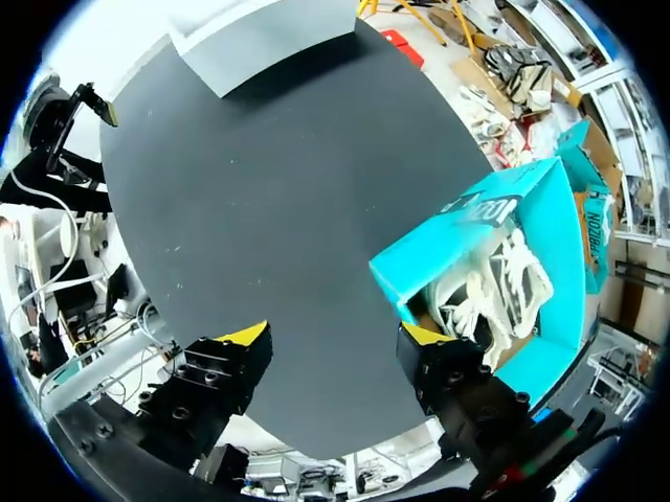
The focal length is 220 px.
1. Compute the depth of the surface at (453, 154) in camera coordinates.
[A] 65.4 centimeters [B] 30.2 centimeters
[B]
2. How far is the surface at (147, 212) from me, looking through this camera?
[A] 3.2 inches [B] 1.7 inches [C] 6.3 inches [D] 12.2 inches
[D]
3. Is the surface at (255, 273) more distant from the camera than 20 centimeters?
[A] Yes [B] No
[A]
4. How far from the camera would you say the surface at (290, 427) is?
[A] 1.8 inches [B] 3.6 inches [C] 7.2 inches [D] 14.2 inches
[D]
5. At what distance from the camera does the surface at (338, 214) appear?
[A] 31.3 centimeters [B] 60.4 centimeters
[A]
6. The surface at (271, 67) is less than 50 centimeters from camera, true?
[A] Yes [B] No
[A]
